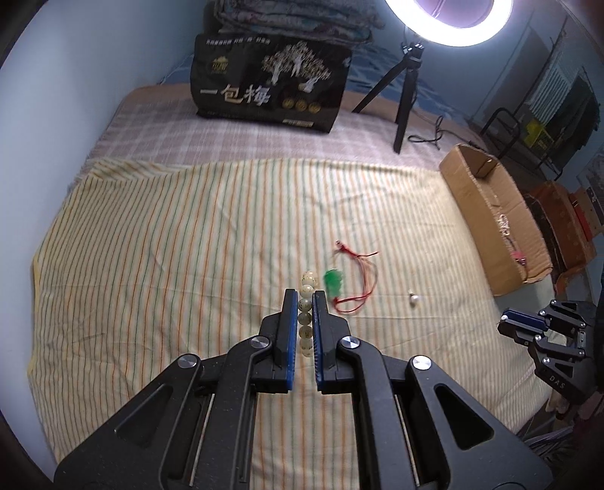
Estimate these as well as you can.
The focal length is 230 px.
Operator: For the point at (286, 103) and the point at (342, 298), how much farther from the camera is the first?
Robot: 8.5cm
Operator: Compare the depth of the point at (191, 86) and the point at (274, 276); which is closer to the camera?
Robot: the point at (274, 276)
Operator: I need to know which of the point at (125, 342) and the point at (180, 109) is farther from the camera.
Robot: the point at (180, 109)
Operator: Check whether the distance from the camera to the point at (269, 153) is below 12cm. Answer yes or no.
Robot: no
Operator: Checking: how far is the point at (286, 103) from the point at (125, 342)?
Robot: 36.0cm
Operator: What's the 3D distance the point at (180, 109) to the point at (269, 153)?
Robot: 20.8cm
